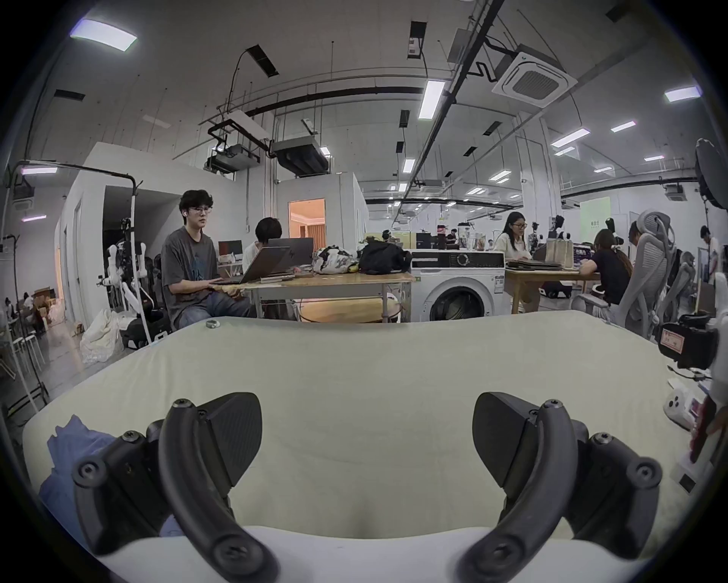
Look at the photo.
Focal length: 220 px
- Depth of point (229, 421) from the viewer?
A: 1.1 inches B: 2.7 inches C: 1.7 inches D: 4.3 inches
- B
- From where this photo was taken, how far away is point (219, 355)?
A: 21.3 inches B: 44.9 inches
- A
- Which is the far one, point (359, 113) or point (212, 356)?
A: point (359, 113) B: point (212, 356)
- A
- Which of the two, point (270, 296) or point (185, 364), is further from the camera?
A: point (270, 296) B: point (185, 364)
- A
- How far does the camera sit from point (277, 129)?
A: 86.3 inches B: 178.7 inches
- B
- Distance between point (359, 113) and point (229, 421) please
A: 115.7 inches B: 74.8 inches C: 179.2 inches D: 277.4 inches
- D
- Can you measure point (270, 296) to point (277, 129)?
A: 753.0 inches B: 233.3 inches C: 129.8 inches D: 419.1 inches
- B
